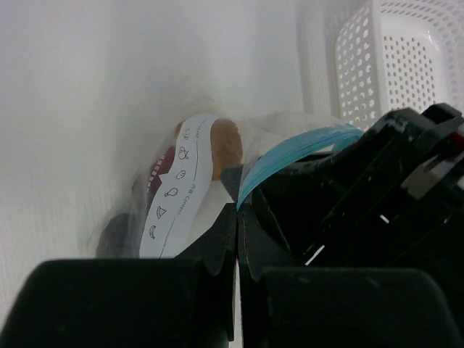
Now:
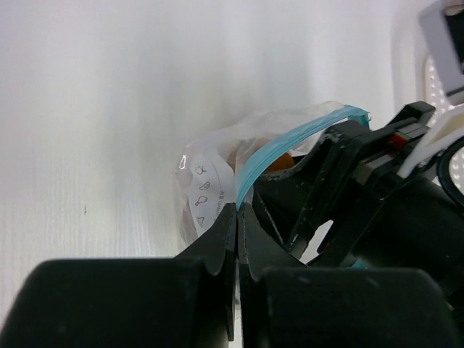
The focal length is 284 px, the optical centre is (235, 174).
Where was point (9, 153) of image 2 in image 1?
out of view
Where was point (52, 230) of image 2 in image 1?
out of view
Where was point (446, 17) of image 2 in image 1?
moved
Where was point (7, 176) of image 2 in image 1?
out of view
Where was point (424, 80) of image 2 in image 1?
[334, 61]
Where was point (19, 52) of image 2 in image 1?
out of view
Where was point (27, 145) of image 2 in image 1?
out of view
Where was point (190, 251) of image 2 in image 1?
on the gripper
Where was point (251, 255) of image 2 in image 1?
on the gripper
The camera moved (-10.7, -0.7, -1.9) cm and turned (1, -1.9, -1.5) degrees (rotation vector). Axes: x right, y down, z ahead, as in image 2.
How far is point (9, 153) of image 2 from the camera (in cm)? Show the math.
Same point in image 1: out of view, so can't triangulate
Depth ≈ 21.8 cm
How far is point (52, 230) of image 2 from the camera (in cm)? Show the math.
Same point in image 1: out of view, so can't triangulate
Depth ≈ 22.6 cm
